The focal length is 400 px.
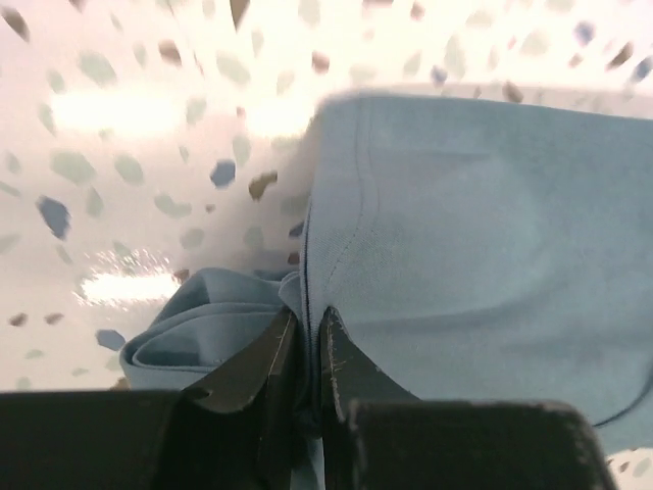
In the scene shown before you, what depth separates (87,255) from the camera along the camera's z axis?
0.211 metres

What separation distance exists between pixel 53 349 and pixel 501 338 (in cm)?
24.6

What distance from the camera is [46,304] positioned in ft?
0.694

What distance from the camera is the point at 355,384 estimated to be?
3.03 inches

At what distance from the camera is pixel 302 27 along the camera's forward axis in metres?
0.215

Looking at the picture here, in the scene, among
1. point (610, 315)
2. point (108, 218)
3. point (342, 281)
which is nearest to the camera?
point (342, 281)

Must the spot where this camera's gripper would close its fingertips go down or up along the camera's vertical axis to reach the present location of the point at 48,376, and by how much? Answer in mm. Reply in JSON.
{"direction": "down", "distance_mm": 47}

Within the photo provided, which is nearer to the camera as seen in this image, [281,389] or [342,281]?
[281,389]

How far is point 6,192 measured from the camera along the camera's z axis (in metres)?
0.197

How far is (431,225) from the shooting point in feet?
0.653

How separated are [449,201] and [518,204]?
0.040 meters

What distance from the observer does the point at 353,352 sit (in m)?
0.097

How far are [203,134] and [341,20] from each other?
99 millimetres

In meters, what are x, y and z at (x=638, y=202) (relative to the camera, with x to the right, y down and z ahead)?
(0.175, -0.026, 0.226)

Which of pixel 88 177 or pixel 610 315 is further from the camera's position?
pixel 610 315

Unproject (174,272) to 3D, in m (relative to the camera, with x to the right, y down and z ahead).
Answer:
(-0.090, 0.013, 0.225)

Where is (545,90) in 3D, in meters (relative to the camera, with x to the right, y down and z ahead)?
(0.140, -0.104, 0.259)

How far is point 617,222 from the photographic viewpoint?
0.733 feet

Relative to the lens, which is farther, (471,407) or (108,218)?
(108,218)

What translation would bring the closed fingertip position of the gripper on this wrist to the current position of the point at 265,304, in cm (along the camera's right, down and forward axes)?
(-2.5, 0.3, 4.6)

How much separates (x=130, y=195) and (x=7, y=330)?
0.097 m

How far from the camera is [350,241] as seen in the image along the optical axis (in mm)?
187

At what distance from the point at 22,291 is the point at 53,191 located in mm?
56

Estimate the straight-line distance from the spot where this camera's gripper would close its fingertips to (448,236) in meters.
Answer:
0.090

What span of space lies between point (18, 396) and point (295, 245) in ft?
0.676

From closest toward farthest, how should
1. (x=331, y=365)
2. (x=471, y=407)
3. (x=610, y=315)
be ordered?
(x=471, y=407) → (x=331, y=365) → (x=610, y=315)

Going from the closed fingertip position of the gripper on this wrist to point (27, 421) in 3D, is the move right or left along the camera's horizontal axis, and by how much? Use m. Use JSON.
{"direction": "left", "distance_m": 0.017}
